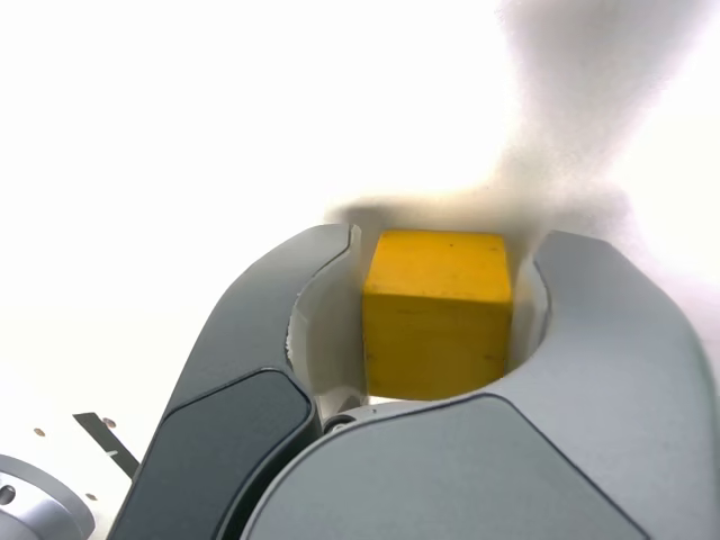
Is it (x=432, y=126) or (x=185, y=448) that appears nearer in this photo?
(x=185, y=448)

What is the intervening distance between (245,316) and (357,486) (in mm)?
44

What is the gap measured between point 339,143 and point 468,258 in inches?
2.14

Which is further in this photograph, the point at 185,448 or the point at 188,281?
the point at 188,281

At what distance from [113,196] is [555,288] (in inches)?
6.39

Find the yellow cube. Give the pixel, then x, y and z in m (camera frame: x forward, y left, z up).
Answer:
(438,314), at (0.115, -0.021, -0.011)

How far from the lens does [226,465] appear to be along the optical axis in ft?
0.205

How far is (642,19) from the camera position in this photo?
108mm

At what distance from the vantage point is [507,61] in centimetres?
11.8

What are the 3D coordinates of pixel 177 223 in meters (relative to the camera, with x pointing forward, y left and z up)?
(0.170, 0.070, 0.018)

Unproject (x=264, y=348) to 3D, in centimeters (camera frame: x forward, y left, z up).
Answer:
(8.0, 1.7, -1.4)

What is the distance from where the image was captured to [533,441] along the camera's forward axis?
0.056m

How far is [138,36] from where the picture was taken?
136mm

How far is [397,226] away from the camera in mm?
151

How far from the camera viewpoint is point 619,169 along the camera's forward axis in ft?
0.415

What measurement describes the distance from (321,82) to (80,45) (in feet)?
0.269

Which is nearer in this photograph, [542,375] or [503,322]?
[542,375]

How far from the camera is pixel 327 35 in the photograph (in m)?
0.124
